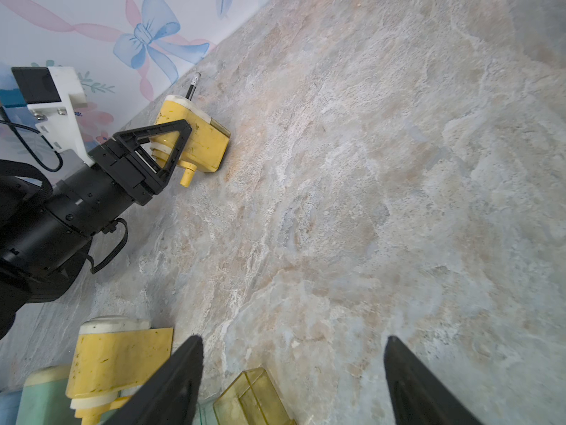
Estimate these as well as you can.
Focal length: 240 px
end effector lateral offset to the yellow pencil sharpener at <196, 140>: 13.2 centimeters to the left.
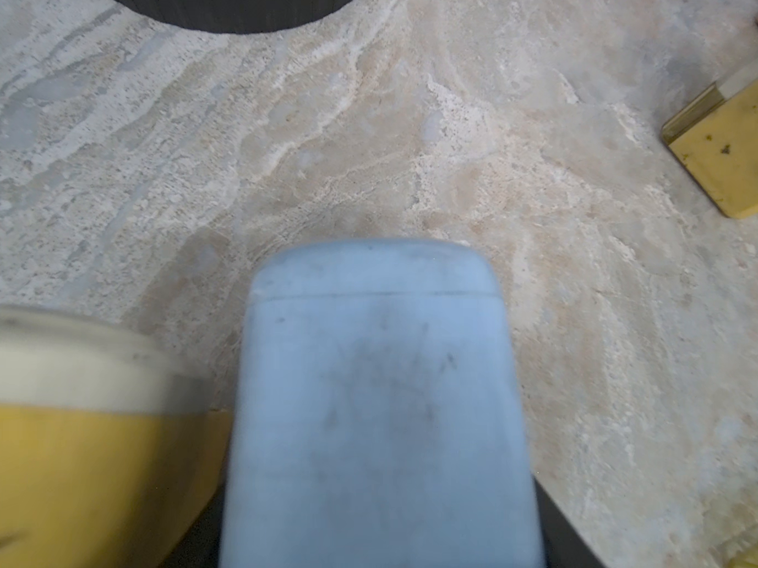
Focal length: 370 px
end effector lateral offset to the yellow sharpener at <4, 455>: 5.4 centimeters to the left.
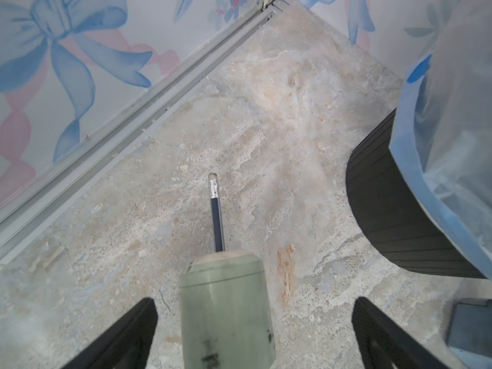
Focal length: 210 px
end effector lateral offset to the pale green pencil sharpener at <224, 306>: 1.7 centimeters to the left.
